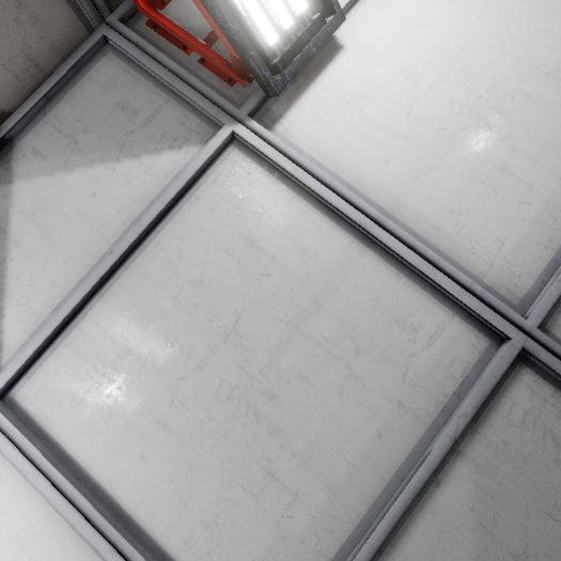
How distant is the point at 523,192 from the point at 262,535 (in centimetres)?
218

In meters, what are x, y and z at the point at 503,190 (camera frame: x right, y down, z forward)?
(1.21, -0.48, 1.81)

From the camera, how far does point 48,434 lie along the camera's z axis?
1.77 meters

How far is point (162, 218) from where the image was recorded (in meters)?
1.92

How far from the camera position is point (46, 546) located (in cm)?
169

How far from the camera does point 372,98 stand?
1947mm

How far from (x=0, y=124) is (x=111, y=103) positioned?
669 millimetres

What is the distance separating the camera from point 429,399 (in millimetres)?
1664

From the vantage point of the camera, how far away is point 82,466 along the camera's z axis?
5.69ft

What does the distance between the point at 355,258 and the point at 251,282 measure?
566mm

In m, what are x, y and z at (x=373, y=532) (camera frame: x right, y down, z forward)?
(0.43, 1.14, 1.54)

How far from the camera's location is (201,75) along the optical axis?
6.73ft

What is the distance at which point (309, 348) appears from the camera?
5.73 ft

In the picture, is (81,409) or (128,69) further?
(128,69)

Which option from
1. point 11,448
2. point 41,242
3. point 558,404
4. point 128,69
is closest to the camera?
point 558,404

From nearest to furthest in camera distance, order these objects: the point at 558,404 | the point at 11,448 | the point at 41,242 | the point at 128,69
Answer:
1. the point at 558,404
2. the point at 11,448
3. the point at 41,242
4. the point at 128,69

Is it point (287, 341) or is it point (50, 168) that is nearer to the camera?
point (287, 341)

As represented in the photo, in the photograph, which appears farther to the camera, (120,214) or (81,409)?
(120,214)

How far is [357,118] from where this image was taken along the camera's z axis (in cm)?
193

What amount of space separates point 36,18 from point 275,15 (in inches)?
50.7

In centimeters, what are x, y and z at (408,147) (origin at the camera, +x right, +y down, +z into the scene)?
(72, -74, 188)

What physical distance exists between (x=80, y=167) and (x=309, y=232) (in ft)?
4.51

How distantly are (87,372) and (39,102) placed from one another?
159cm
